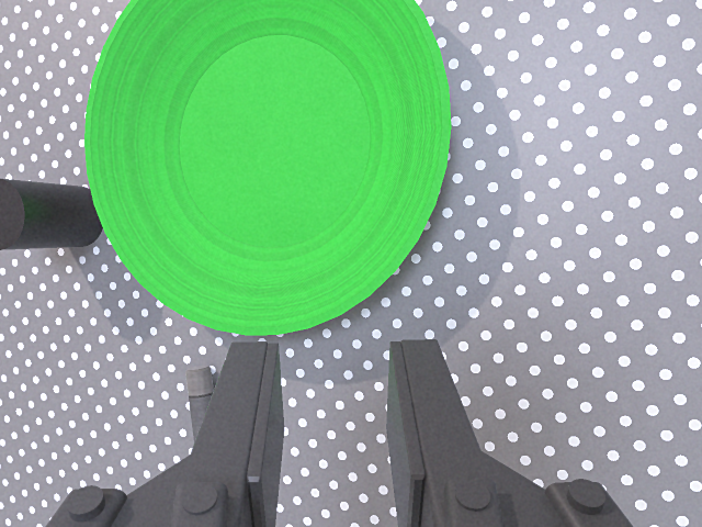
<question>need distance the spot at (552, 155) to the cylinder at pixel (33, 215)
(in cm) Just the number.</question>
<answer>20</answer>
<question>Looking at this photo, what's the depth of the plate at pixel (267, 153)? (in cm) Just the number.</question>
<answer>24</answer>
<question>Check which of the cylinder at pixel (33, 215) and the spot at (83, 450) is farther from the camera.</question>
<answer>spot at (83, 450)</answer>
